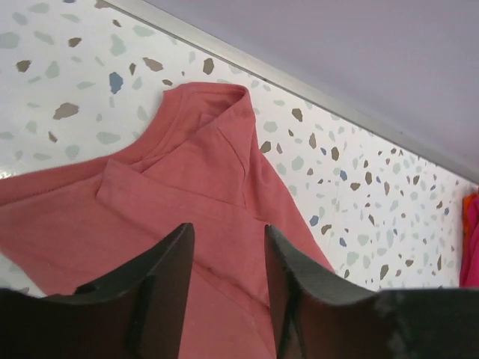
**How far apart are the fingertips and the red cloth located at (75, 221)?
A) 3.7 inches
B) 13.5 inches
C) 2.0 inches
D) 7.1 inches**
D

